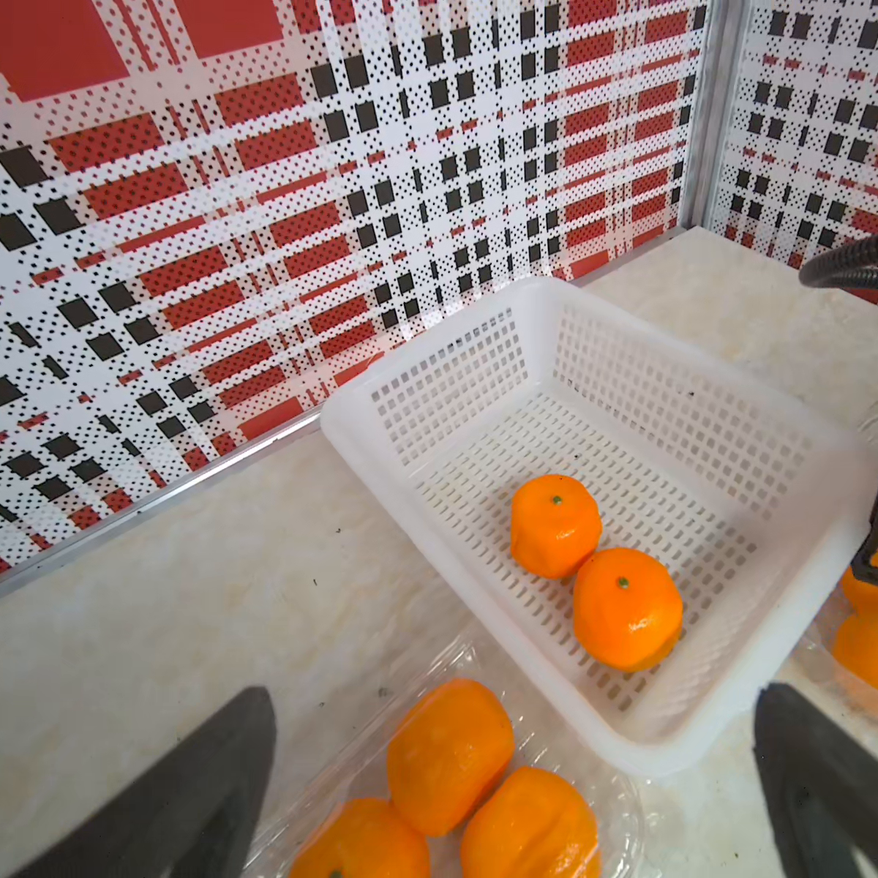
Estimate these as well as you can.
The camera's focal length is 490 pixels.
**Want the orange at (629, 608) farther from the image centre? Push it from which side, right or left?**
left

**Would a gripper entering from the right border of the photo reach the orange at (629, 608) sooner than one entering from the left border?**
yes

